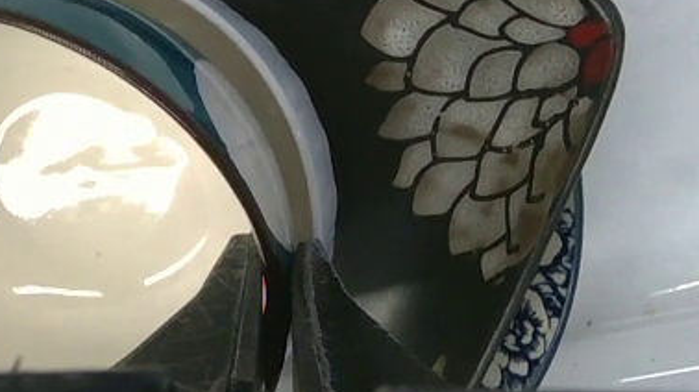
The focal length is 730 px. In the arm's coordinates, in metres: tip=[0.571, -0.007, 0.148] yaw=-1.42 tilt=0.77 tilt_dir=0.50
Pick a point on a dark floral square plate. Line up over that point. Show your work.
Dark floral square plate: at (457, 63)
Going straight down, the gripper lands at: (356, 185)
Error right in the image ~ 0.029 m
Error up in the image ~ 0.036 m
Image right, in the arm's axes = (cos(yaw), sin(yaw)) = (cos(-1.42), sin(-1.42)) = (0.150, -0.989)
Image up, in the arm's axes = (-sin(yaw), cos(yaw)) = (0.989, 0.150)
Move = error right * image right + error up * image up = 0.029 * (0.150, -0.989) + 0.036 * (0.989, 0.150) = (0.040, -0.023) m
New position = tip + move = (0.571, -0.007) + (0.040, -0.023) = (0.611, -0.030) m
Length of the move = sqrt(0.040**2 + (-0.023)**2) = 0.046 m
Lined up before moving (within 0.02 m)? 0.046 >= 0.02, so no
